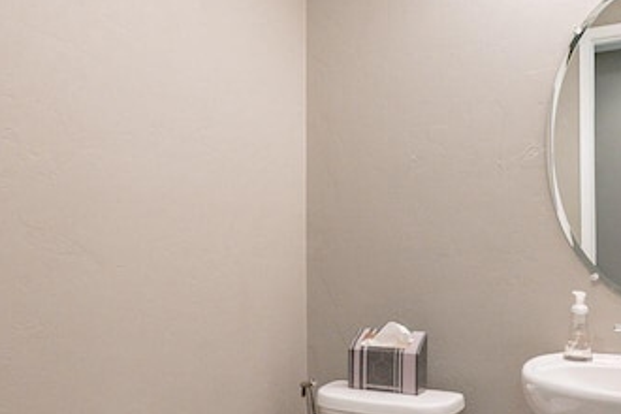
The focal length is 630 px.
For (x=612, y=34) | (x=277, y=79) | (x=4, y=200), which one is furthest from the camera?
(x=277, y=79)

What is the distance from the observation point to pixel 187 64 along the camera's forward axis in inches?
69.4

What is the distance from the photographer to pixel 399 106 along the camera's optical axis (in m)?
2.08

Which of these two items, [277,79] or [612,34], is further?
[277,79]

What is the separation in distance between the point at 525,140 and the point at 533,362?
67 centimetres

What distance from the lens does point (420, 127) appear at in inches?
80.0

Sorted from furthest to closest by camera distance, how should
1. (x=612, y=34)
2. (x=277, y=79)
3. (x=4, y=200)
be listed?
(x=277, y=79) > (x=612, y=34) > (x=4, y=200)

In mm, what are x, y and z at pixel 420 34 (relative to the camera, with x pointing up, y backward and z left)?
(547, -2061, -359)

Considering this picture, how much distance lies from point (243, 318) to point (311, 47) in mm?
993

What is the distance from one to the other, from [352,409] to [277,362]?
37 cm

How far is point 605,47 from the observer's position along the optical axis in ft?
5.79

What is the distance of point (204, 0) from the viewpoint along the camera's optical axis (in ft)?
6.03

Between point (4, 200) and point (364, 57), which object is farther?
point (364, 57)

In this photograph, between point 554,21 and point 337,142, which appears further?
point 337,142

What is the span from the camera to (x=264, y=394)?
6.45ft

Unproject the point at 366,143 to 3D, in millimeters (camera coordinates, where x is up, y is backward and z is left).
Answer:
(207, -2132, -191)

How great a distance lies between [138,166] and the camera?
1594mm

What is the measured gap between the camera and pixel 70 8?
4.80 ft

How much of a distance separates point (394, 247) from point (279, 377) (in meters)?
0.57

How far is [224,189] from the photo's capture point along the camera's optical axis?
73.4 inches

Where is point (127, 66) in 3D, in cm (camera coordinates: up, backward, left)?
(33, -158, 43)

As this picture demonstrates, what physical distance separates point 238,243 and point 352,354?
0.48m

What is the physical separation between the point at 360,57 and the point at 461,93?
39 centimetres
